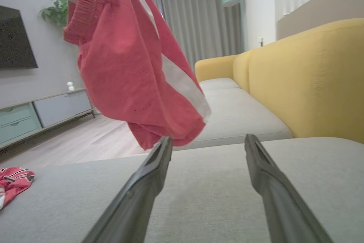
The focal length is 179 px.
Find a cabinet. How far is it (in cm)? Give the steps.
Location: (60, 106)
Edges: (59, 95), (67, 118)
Size in the image = √((67 − 59)² + (118 − 95)²) = 24 px
Real size ≈ 31.4 cm
Distance from the camera = focal length × real size / size in the image = 179 × 31.4 / 24 = 234.2 cm
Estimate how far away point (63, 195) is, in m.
0.359
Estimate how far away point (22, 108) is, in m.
1.810
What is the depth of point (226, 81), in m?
2.210
